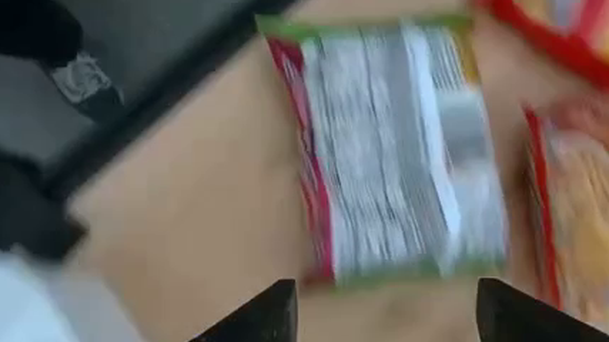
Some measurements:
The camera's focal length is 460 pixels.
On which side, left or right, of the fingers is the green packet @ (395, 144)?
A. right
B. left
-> A
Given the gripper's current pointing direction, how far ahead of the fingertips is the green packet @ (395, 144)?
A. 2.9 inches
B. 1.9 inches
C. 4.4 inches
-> C
